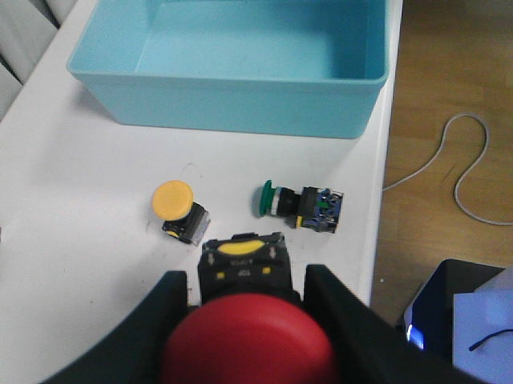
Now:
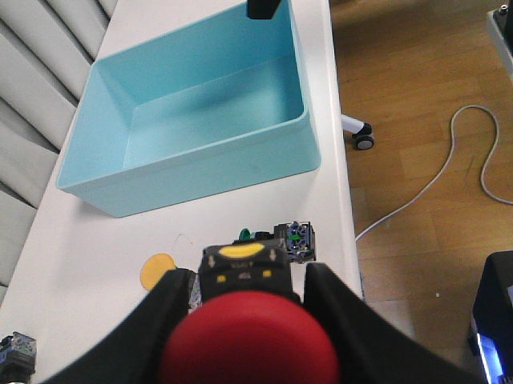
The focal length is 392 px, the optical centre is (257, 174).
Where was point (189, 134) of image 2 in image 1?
[220, 56]
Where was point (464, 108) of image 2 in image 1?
[463, 115]
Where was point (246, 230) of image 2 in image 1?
[269, 183]
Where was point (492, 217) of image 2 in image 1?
[454, 224]
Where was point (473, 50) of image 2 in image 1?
[489, 61]
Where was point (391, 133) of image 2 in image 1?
hidden
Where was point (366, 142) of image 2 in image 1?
hidden
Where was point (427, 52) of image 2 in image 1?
[446, 47]
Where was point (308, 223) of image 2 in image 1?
[340, 195]
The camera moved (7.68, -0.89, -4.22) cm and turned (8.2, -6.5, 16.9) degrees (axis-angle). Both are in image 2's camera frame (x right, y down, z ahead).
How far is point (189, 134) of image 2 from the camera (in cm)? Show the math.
Same point in image 1: (220, 56)
Lens distortion: small
With the camera's turn undone = (220, 56) rotated by (-8.2, 6.5, -16.9) degrees = (241, 124)
Shift in x = 241 - 189 = 52 px
Pixels from centre = 241 - 257 = -16 px
Depth = (focal length × move right - pixels from centre × move ahead) / shift = (392 × 7.68 - (-16) × (-4.22)) / 52 = (3010.56 - 67.52) / 52 = 2943.04 / 52 = 56.6 cm
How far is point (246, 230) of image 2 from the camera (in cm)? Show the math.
Same point in image 1: (269, 183)
Lens distortion: small
With the camera's turn undone = (269, 183) rotated by (-8.2, 6.5, -16.9) degrees = (324, 229)
Shift in x = 324 - 246 = 78 px
Pixels from centre = 324 - 257 = 67 px
Depth = (focal length × move right - pixels from centre × move ahead) / shift = (392 × 7.68 - 67 × (-4.22)) / 78 = (3010.56 - (-282.74)) / 78 = 3293.3 / 78 = 42.2 cm
